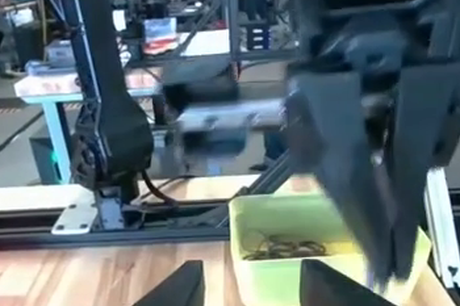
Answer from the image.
TCP lateral offset to the yellow basket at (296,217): right by 8 centimetres
the yellow basket approach depth from the jaw tips: 37 centimetres
